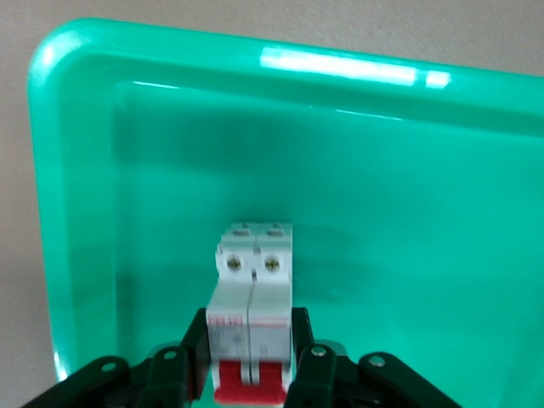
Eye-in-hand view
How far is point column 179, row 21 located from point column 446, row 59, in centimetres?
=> The distance separating point column 179, row 21 and point column 446, row 59 is roughly 13.2 cm.
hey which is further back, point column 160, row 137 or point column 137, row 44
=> Of the two, point column 160, row 137 and point column 137, row 44, the farther is point column 160, row 137.
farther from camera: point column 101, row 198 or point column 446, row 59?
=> Between point column 101, row 198 and point column 446, row 59, the more distant from the lens is point column 101, row 198.
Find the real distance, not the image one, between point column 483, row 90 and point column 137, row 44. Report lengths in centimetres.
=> The segment joining point column 483, row 90 and point column 137, row 44 has a length of 15.0 cm.
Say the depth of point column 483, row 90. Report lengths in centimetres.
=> The distance between the lens and point column 483, row 90 is 14.0 cm.
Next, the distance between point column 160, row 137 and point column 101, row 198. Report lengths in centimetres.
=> From point column 160, row 137 to point column 101, row 198 it is 4.9 cm.
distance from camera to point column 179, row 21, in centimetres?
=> From where the picture was taken, point column 179, row 21 is about 16.1 cm away.
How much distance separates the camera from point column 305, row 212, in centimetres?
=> Judging by eye, point column 305, row 212 is 18.7 cm from the camera.
